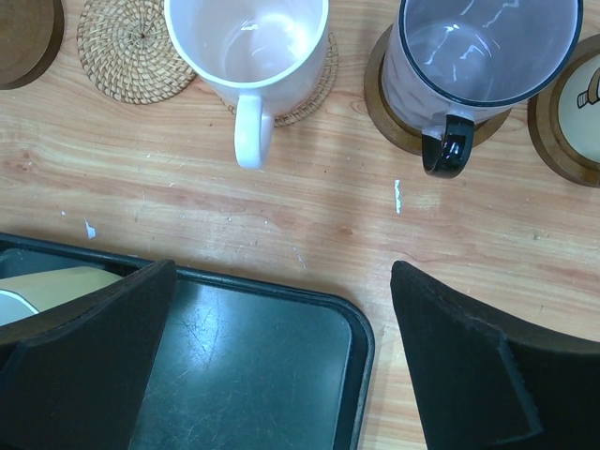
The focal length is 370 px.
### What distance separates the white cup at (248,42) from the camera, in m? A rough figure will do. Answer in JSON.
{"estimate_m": 0.28}

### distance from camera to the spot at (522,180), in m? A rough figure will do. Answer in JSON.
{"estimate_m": 0.27}

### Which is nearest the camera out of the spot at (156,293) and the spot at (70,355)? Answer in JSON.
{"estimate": "spot at (70,355)"}

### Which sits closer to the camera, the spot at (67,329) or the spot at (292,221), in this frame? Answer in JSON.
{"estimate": "spot at (67,329)"}

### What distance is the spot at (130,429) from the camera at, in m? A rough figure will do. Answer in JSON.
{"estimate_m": 0.11}

